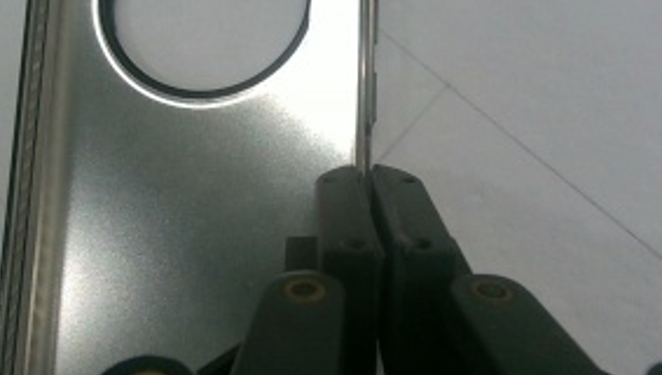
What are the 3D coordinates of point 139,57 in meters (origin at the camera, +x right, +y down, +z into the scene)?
(-0.044, -0.030, 0.115)

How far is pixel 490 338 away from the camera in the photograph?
6.2 centimetres

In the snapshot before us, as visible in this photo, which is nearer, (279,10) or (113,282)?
(113,282)

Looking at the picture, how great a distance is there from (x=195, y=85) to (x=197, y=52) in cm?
1.6

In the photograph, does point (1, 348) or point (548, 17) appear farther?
point (548, 17)

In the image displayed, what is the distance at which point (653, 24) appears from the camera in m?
0.116

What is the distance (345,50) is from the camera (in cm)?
10.7

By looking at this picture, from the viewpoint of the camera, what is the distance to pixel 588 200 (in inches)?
4.44

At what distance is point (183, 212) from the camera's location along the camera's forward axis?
99 millimetres

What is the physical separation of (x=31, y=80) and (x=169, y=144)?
34mm

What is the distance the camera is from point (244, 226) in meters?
0.099

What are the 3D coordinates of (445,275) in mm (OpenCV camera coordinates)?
(17, 13, 74)

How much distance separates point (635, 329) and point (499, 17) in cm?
7.5

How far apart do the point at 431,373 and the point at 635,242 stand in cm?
6.2

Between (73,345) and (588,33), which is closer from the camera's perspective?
(73,345)

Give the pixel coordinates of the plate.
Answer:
[174, 195]

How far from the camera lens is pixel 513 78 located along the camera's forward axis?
0.117 meters

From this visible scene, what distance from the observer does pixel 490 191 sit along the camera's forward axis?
0.376 ft
